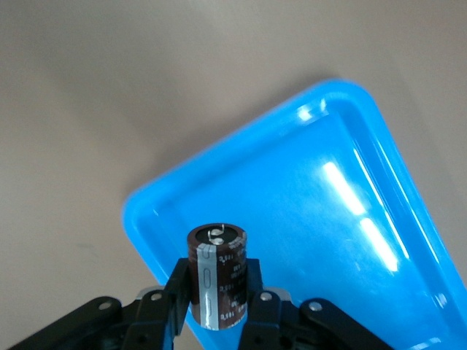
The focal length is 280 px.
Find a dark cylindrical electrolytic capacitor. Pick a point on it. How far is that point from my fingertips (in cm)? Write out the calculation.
Where the fingertips would meet: pixel (218, 284), depth ≈ 16.4 cm
Dark cylindrical electrolytic capacitor: pixel (216, 244), depth ≈ 13.1 cm
Ahead = object depth − fingertip depth = 13.1 − 16.4 = -3.3 cm
Right of the fingertips ≈ 0.1 cm
Down from the fingertips ≈ -3.1 cm
Total distance = √(ahead² + right² + down²) = √((-3.3)² + 0.1² + (-3.1)²) = 4.5 cm
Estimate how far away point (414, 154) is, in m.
0.270
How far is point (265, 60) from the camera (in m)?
0.264
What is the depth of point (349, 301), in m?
0.308
